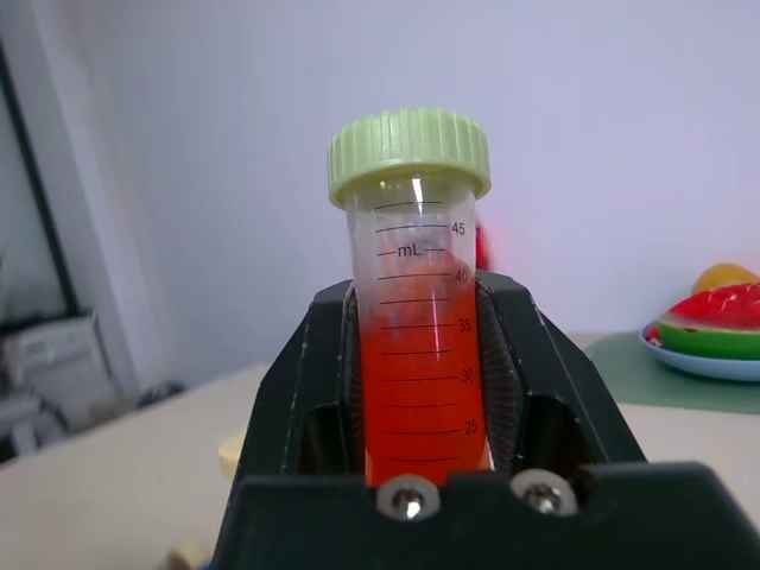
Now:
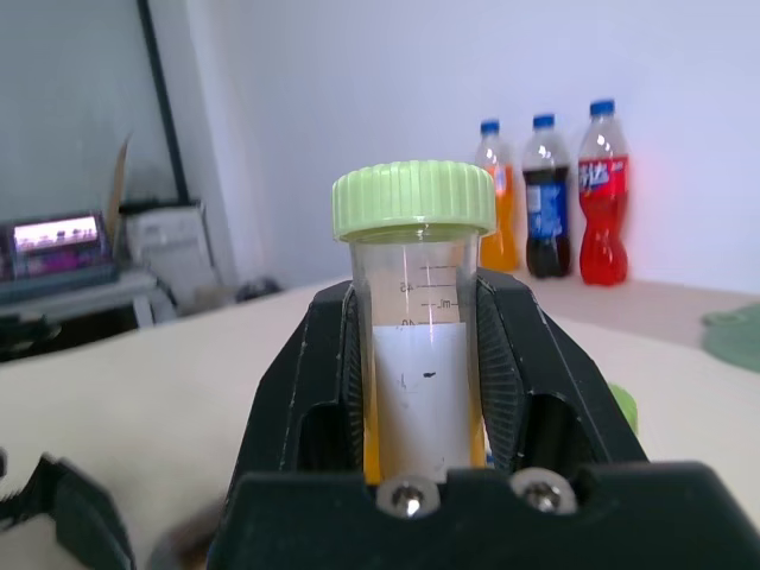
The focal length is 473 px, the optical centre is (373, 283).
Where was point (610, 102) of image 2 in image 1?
hidden
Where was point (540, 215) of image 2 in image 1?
hidden
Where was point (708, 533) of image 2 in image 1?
on the gripper
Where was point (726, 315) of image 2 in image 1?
hidden
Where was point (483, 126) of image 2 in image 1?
hidden
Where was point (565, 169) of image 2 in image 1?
hidden
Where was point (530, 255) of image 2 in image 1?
hidden
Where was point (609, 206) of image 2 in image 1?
hidden
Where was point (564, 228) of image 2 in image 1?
hidden
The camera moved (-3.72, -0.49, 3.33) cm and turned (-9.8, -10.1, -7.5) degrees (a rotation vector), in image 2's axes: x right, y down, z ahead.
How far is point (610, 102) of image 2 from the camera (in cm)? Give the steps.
Same point in image 1: hidden, so can't triangulate
Depth ≈ 60.0 cm
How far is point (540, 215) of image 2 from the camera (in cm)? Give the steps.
Same point in image 1: hidden, so can't triangulate
Depth ≈ 69.4 cm
